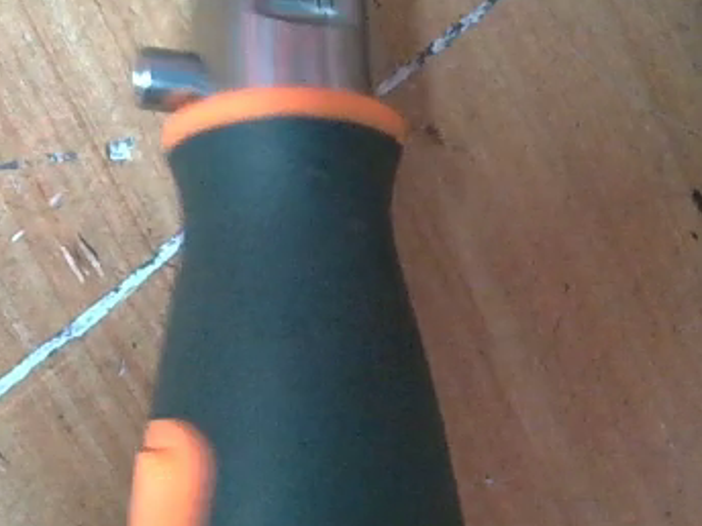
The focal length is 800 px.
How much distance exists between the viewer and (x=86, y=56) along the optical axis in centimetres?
9.7

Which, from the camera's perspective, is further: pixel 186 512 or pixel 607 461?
pixel 607 461

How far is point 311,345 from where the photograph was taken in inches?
2.94

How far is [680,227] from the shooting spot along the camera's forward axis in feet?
0.46

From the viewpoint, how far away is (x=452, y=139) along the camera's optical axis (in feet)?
0.40

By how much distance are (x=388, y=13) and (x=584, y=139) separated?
3.9cm

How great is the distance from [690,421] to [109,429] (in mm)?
101

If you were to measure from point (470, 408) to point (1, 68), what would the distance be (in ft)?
0.26

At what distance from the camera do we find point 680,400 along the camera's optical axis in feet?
0.46

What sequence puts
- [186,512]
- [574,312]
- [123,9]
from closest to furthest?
[186,512], [123,9], [574,312]

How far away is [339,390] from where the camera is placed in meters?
0.07

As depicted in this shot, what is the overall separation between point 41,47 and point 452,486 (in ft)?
0.23

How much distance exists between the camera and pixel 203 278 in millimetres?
80

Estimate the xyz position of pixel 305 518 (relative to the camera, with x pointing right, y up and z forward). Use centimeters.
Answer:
(-0.4, -2.3, 6.9)

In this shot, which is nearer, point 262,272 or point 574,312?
point 262,272

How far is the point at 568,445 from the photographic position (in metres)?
0.13

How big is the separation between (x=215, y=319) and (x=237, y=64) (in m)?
0.03

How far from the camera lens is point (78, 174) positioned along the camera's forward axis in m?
0.10

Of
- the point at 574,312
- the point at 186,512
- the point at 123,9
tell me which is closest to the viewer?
the point at 186,512

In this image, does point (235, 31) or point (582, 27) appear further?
point (582, 27)

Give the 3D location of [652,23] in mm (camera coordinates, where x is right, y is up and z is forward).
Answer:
(51, 41, 140)

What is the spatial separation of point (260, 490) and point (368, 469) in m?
0.01

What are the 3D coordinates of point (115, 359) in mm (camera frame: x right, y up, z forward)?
(-29, -12, 97)
